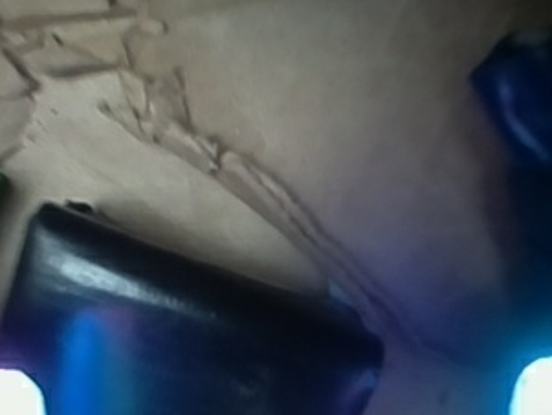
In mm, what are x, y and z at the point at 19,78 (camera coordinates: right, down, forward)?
(-35, -18, 81)

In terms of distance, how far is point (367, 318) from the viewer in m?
0.083

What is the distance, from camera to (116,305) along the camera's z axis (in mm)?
64

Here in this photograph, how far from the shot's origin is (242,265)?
0.082 meters

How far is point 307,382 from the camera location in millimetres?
64

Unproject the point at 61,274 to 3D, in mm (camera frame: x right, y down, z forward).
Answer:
(-23, 7, 64)

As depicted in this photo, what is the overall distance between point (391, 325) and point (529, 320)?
0.74 inches

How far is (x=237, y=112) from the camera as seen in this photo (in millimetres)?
81

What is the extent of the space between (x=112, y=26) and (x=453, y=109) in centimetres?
4.8

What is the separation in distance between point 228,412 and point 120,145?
3.8 centimetres

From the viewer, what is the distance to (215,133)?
8.1 centimetres

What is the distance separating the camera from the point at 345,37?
0.266 ft

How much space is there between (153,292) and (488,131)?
4.9 centimetres

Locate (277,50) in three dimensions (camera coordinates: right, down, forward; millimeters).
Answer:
(0, -21, 81)

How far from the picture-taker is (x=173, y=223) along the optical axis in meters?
0.082

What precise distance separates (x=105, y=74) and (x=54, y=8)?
0.012 meters

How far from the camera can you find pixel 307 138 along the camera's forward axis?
82mm
